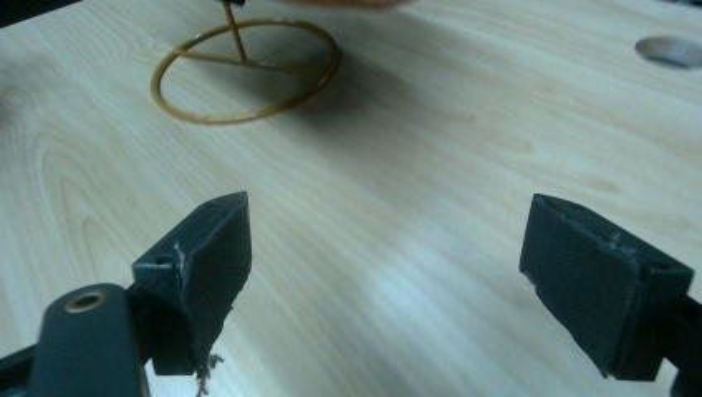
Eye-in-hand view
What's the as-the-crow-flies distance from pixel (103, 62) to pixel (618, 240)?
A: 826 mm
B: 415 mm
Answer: B
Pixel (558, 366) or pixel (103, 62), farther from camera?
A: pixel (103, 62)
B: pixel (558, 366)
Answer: A
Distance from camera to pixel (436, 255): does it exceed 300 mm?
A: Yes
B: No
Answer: B
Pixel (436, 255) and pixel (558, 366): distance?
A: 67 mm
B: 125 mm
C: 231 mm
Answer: A
